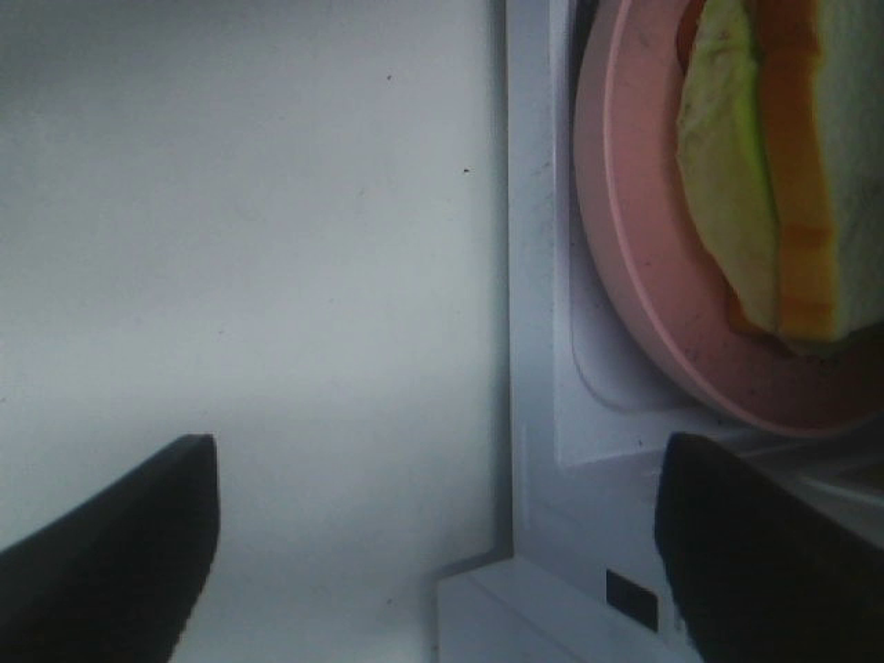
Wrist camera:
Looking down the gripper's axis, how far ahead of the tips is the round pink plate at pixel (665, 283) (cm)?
About 14.5 cm.

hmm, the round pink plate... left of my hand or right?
Right.

